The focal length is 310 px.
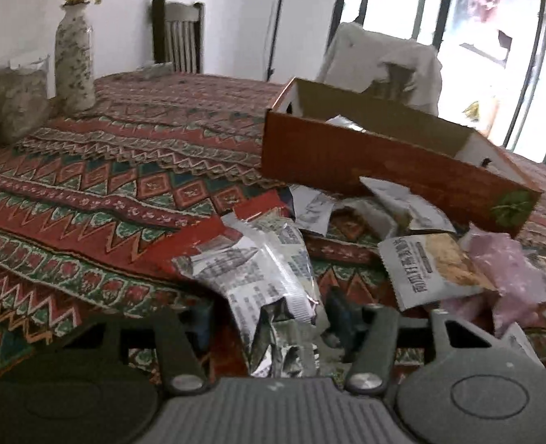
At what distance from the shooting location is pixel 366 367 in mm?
65

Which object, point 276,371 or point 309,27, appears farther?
point 309,27

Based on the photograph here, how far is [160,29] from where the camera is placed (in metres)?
0.747

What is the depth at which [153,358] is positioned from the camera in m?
0.142

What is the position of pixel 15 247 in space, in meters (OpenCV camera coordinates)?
(-0.203, 0.021, 0.177)

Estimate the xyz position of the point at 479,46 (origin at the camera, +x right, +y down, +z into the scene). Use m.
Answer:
(2.439, -2.073, 2.553)

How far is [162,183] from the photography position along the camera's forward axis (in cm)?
27.7

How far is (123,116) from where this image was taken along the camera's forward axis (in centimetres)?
41.3

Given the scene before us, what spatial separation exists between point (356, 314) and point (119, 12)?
0.867 m

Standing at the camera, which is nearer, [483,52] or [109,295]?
[109,295]

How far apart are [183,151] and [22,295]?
9.39 inches

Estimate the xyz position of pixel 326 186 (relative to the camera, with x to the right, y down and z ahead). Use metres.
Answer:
(0.054, -0.035, 0.304)

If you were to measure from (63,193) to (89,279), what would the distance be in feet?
0.401

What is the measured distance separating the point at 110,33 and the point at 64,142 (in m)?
0.474

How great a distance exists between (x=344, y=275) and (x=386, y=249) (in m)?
0.035

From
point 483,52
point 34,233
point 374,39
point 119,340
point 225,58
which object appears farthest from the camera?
point 483,52

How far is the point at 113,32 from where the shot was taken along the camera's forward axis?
0.594m

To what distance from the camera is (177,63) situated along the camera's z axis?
0.943 m

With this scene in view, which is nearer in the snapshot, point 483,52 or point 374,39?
point 374,39

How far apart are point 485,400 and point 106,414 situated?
0.076 m

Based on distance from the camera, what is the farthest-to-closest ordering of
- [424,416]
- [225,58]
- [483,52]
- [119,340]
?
[483,52] → [225,58] → [119,340] → [424,416]

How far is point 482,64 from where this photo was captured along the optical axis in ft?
8.862

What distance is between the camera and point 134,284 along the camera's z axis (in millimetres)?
179
